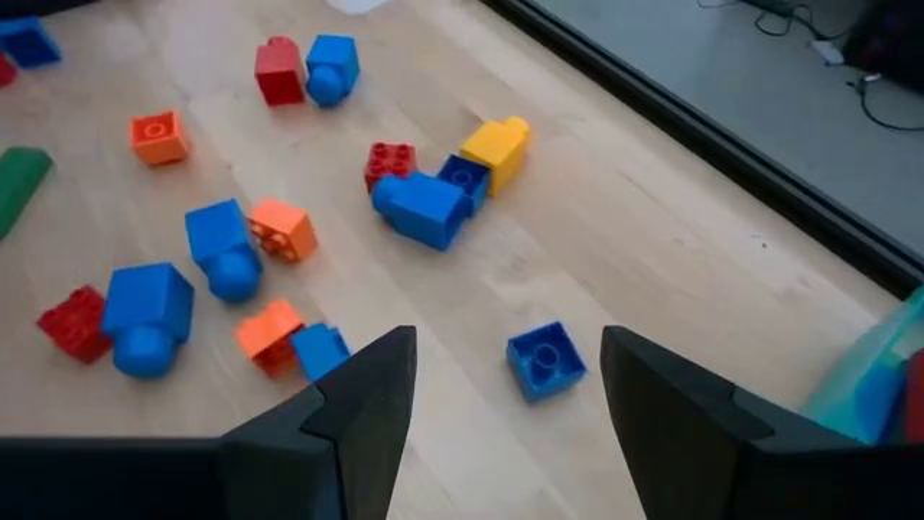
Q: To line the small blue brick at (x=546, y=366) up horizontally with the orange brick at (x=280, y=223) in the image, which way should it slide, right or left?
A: left
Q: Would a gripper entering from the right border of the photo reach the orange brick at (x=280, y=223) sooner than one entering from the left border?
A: no
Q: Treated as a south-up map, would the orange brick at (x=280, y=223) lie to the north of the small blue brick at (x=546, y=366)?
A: no
